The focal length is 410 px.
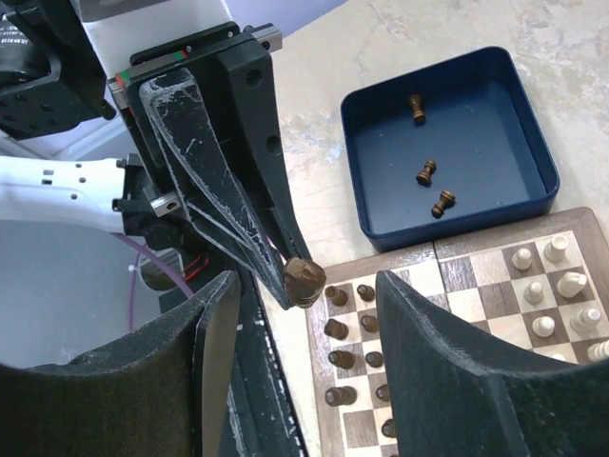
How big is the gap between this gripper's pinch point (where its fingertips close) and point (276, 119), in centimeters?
8.2

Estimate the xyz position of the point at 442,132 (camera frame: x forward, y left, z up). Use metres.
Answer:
(0.474, -0.158, 0.110)

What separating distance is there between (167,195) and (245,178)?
57mm

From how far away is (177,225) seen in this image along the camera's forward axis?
17.06 inches

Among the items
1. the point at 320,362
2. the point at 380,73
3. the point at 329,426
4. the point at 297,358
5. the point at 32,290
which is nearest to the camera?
the point at 329,426

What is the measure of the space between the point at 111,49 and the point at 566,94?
0.458 meters

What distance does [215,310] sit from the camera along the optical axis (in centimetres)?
10.7

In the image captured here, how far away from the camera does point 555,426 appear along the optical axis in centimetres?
4.4

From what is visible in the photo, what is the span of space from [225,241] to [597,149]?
39.2 centimetres

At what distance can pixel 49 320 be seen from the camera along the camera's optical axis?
0.590 meters

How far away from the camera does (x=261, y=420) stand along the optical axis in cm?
43.1

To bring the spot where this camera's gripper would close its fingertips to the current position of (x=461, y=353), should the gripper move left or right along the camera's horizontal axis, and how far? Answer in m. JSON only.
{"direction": "right", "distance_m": 0.027}

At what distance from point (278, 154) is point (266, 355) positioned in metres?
0.312

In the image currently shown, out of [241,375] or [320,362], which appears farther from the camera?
[241,375]

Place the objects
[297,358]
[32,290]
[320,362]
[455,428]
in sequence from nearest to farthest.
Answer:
[455,428] → [320,362] → [297,358] → [32,290]

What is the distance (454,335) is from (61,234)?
0.695 metres

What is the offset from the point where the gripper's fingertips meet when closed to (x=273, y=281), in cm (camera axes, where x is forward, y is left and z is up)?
(5.7, 1.6, -0.9)

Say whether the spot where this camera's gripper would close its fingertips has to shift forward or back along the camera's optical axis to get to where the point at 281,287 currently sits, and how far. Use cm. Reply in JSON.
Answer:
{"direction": "forward", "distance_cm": 5.7}

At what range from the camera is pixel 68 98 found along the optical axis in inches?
9.57

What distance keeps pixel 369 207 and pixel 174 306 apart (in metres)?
0.270

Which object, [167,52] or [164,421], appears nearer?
[164,421]

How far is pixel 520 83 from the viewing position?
40.7cm

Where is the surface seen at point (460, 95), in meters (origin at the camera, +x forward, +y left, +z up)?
(0.480, -0.182, 0.155)

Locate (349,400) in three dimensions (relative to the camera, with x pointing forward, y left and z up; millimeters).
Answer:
(375, -41, -158)

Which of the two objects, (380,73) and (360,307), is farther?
(380,73)

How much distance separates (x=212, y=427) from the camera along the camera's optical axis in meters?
0.106

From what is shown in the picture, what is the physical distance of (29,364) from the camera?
0.574 metres
